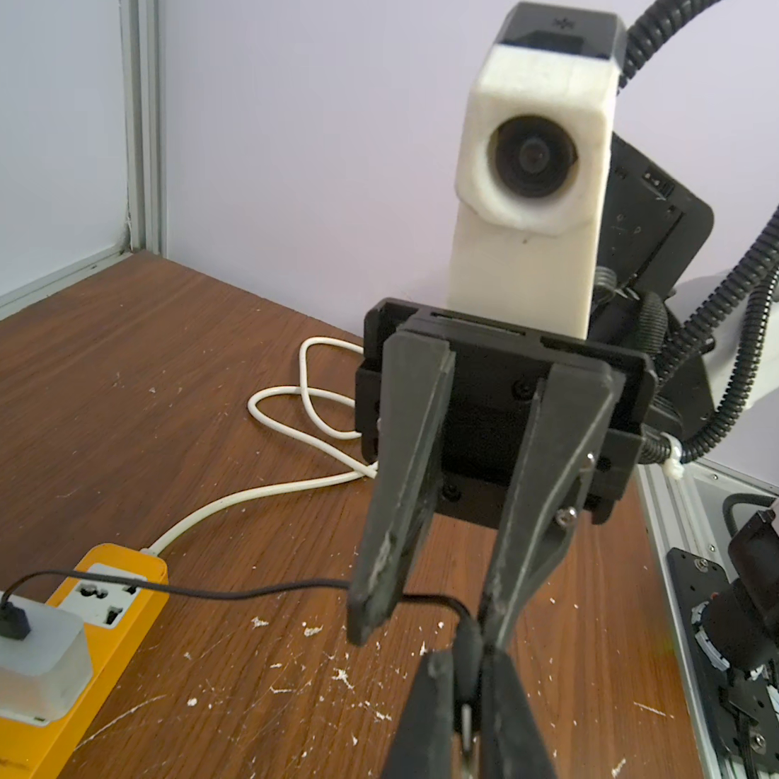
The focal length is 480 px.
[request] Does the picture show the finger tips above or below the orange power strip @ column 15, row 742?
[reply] above
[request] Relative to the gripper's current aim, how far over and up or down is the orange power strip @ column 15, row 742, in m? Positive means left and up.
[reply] [0.22, -0.16]
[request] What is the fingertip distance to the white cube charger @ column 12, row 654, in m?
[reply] 0.25
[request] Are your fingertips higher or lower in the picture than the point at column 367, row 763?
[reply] higher
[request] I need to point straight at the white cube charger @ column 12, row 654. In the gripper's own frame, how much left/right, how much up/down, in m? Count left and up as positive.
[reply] [0.20, -0.11]
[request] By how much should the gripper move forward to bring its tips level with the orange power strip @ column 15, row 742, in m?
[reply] 0.07
